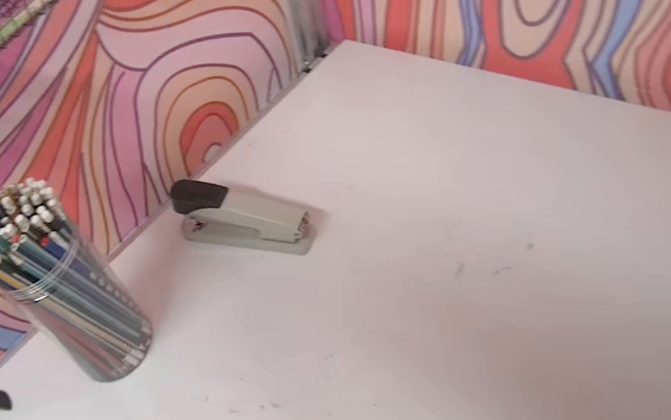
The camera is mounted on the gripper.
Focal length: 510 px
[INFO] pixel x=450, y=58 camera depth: 25.6 in
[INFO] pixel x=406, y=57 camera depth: 26.5 in
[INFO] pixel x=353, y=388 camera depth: 16.2 in
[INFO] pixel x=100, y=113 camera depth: 22.3 in
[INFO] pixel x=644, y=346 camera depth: 16.0 in
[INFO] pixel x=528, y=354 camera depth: 16.2 in
